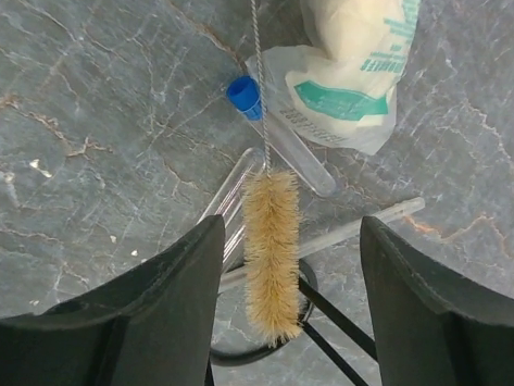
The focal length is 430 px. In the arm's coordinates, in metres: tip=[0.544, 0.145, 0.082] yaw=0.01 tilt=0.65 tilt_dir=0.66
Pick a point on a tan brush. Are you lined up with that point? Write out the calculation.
Tan brush: pixel (271, 196)
Spot straight below the gripper: (221, 155)
Error right in the picture ~ 0.012 m
Error up in the picture ~ -0.011 m
Picture right, in the arm's axes = (cos(yaw), sin(yaw)) = (cos(0.01), sin(0.01)) = (1.000, 0.010)
Picture up, in the arm's axes = (-sin(yaw), cos(yaw)) = (-0.010, 1.000)
Move = error right * picture right + error up * picture up = 0.012 * (1.000, 0.010) + (-0.011) * (-0.010, 1.000) = (0.012, -0.011) m
Target = tip + move = (0.544, 0.145) + (0.012, -0.011) = (0.556, 0.134) m
Distance to move = sqrt(0.012**2 + (-0.011)**2) = 0.016 m
Lined up (within 0.02 m)? 0.016 < 0.02, so yes
